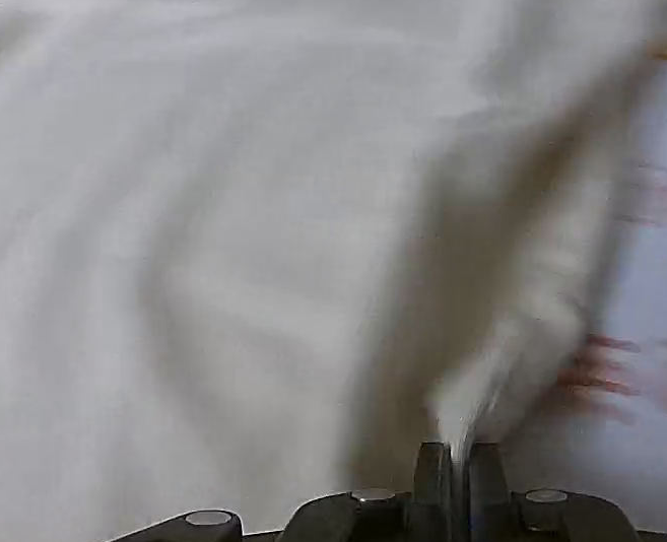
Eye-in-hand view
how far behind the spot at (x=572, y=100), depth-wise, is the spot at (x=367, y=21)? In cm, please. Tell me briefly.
The spot at (x=367, y=21) is 5.4 cm farther back.
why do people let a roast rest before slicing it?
resting helps the meat hold on to its juices when it's cut.
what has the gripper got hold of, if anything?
it's pinching a fold of the white cloth.
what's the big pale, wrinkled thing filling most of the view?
a piece of white fabric
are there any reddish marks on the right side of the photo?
yes, there are some blurry reddish marks on the right.
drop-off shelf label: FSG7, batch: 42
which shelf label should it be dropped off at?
FSG7
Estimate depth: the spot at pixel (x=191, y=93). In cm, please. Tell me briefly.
Roughly 26.6 cm.
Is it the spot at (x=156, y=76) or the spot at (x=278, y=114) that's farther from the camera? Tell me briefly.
It's the spot at (x=156, y=76).
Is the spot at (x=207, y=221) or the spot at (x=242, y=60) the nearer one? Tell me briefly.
Closer: the spot at (x=207, y=221)
